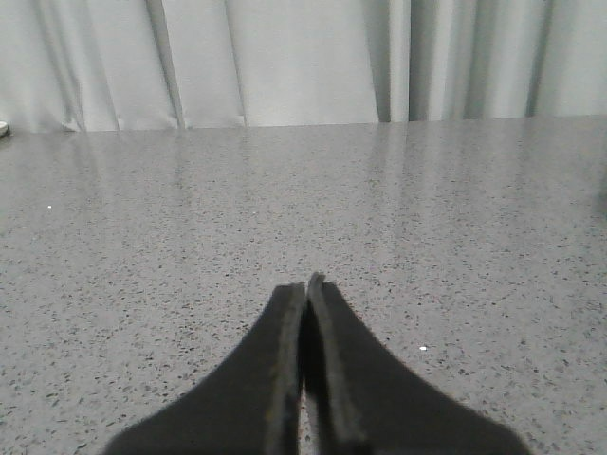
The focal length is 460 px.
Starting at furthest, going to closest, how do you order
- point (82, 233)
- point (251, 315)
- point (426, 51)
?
1. point (426, 51)
2. point (82, 233)
3. point (251, 315)

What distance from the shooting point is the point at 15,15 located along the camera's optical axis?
608mm

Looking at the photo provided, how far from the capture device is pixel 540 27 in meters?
0.66

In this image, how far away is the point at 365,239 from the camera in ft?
1.12

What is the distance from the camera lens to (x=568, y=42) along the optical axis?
2.187ft

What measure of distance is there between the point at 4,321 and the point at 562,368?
0.29 metres

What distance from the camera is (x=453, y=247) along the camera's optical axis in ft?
1.06

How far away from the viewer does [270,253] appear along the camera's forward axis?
12.81 inches

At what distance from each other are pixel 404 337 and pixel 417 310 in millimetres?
26

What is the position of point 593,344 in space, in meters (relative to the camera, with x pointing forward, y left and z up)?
(0.230, -0.142, -0.068)

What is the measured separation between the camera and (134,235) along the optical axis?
1.173ft

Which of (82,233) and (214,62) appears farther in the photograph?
(214,62)

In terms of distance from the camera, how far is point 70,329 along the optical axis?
0.835 feet

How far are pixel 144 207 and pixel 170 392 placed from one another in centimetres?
23.2

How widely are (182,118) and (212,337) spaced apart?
18.96 inches

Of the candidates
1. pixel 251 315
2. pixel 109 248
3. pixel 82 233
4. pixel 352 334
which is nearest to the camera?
pixel 352 334

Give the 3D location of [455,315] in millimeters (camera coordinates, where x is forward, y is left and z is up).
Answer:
(255, -83, -59)

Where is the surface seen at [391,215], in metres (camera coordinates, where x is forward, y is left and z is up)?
(0.377, -0.071, -0.008)

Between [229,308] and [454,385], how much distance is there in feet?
0.41

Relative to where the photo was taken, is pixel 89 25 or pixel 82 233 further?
pixel 89 25

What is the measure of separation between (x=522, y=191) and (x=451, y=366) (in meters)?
0.25

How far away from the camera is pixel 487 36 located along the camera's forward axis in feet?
2.18

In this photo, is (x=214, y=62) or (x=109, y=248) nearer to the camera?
(x=109, y=248)
